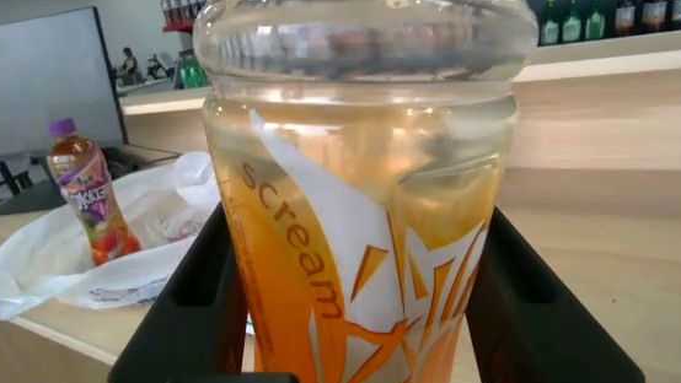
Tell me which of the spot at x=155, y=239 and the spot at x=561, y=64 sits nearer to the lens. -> the spot at x=561, y=64
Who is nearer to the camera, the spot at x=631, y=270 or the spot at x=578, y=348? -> the spot at x=578, y=348
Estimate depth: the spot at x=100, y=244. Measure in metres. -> 0.536 meters
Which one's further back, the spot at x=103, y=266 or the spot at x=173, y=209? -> the spot at x=173, y=209
